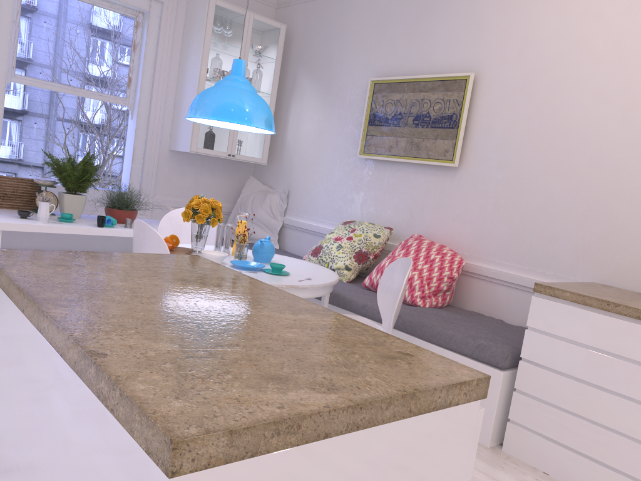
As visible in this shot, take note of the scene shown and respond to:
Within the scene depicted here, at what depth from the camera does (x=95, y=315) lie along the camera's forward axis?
41.4 inches

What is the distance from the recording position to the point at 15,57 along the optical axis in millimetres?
4275

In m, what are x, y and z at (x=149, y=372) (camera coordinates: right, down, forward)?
(-0.25, 0.19, 0.81)

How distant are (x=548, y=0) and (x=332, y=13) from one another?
2.05m

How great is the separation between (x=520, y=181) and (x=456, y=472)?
2.74 m

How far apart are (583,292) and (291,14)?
3.99 meters

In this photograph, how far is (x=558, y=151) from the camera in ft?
10.8

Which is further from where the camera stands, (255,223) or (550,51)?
(255,223)

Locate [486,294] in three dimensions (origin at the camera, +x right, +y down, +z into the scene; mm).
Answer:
(1076, 352, 3608)

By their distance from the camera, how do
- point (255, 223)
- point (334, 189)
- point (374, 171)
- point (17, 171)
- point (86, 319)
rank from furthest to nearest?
1. point (17, 171)
2. point (255, 223)
3. point (334, 189)
4. point (374, 171)
5. point (86, 319)

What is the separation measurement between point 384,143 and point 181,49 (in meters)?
2.10

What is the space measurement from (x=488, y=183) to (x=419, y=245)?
1.99ft

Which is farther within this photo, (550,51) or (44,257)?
(550,51)

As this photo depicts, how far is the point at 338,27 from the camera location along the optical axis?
481 cm

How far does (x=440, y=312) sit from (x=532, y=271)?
62 cm

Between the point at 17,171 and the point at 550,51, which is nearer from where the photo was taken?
the point at 550,51

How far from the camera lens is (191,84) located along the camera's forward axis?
15.7 ft

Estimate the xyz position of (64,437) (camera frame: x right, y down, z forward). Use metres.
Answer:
(-0.42, 0.32, 0.91)

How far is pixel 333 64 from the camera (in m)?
4.84

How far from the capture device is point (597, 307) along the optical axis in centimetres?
241

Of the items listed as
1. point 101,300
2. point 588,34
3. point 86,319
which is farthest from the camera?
point 588,34

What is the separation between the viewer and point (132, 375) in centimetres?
79

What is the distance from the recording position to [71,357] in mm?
900
